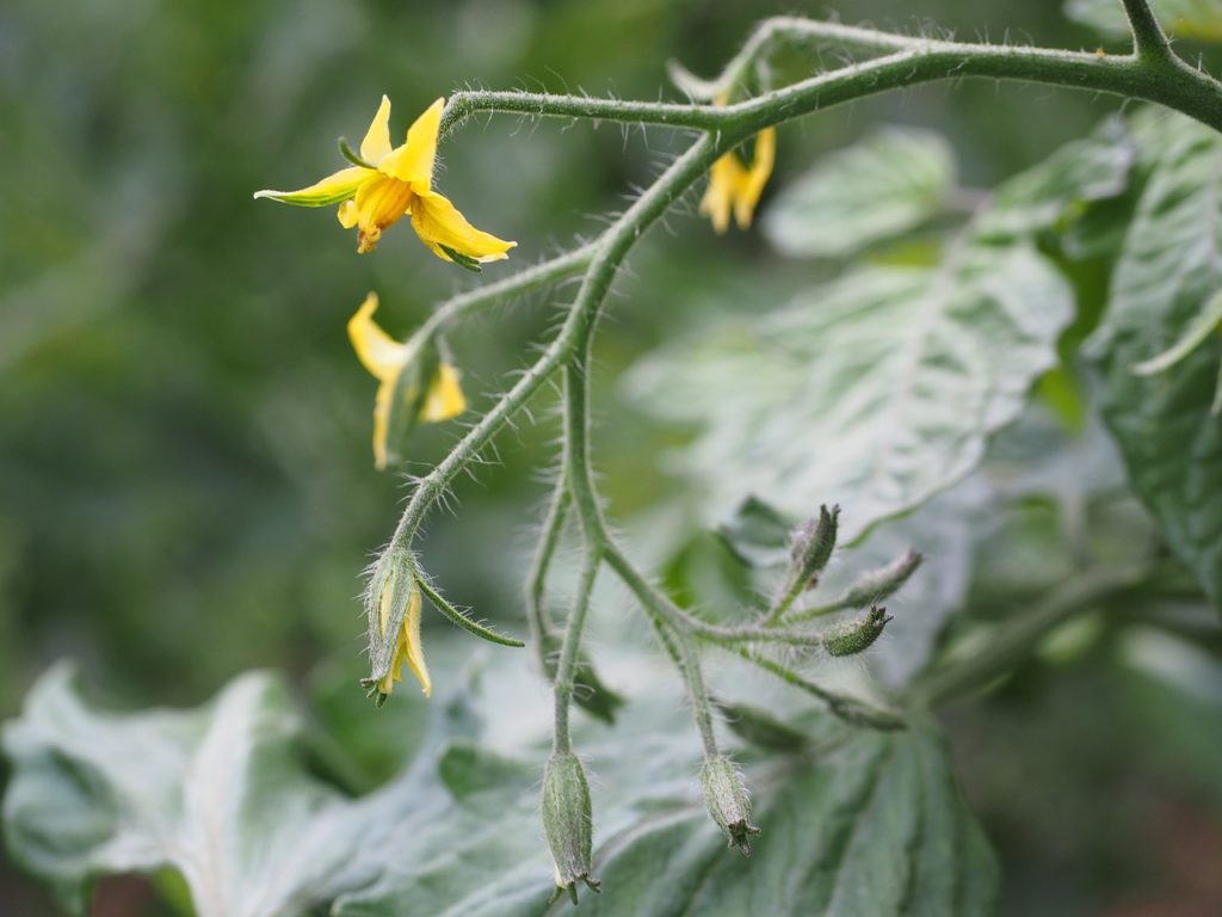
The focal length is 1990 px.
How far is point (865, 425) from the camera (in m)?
0.184
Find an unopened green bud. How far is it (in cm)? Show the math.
Location: (568, 823)
Edges: (562, 752), (574, 904)
Span in the image = √((574 - 562)² + (904 - 752)²) = 152 px
Real span ≈ 1.1 cm
Distance from the camera = focal length · real span / span in the image = 1990 · 1.1 / 152 = 14.4 cm
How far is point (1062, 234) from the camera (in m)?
0.196
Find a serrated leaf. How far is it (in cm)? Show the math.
Location: (861, 386)
Edges: (673, 455), (1069, 315)
Span in the image = √((1069 - 673)² + (455 - 315)²) = 420 px
Real span ≈ 4.0 cm
Distance from the camera = focal length · real span / span in the image = 1990 · 4.0 / 420 = 19.0 cm
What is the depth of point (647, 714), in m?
0.189
